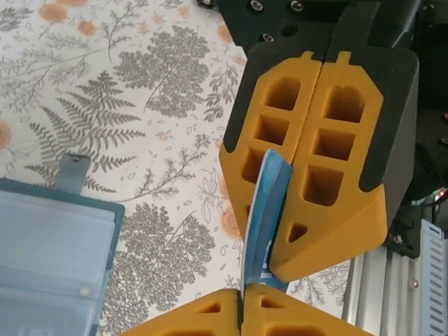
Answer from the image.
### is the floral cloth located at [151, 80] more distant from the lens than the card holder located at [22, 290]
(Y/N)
Y

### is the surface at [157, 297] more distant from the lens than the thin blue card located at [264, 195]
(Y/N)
Y

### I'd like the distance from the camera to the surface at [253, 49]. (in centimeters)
12.3 cm

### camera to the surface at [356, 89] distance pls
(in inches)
4.0 in

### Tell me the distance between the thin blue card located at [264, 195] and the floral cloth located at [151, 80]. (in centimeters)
36.1 cm

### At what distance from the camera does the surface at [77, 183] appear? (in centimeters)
33.1 cm

